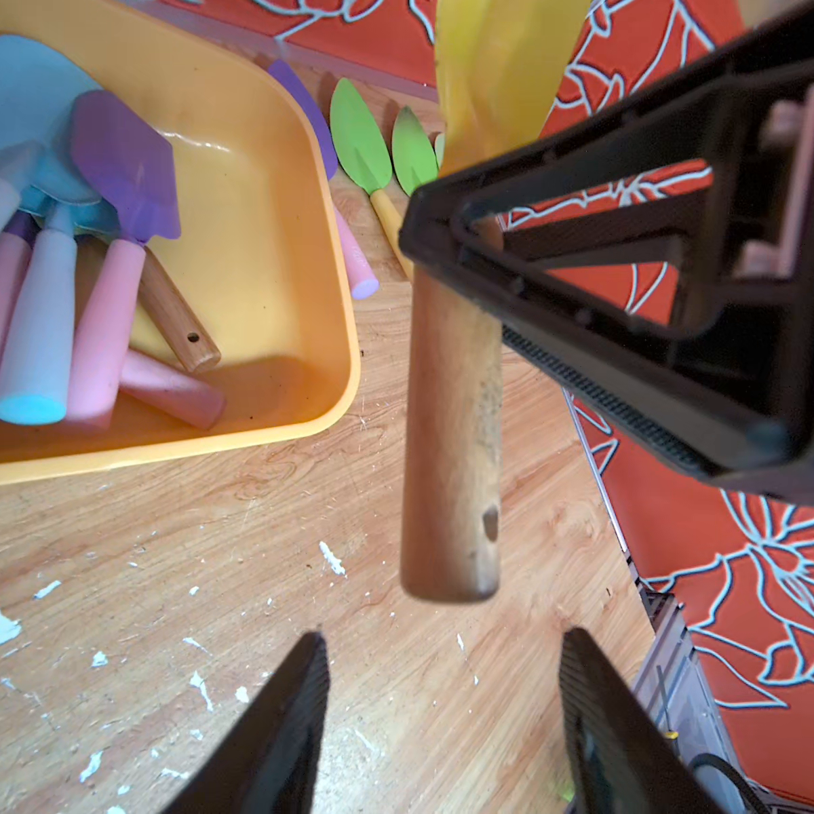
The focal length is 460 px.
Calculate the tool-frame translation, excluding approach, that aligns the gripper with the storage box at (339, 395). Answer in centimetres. 6.4 to the left and 4.4 down
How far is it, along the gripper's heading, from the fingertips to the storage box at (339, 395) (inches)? 7.7
